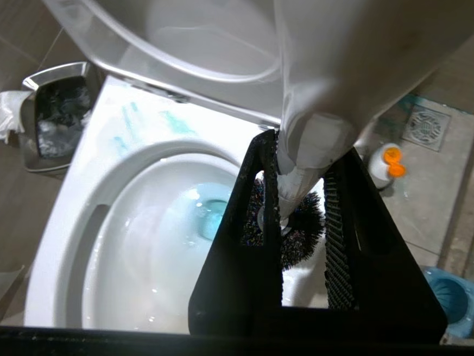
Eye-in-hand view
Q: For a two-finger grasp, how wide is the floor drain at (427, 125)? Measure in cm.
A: Just about 9.0 centimeters.
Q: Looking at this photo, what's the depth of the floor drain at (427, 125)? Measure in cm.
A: 88.7 centimeters.
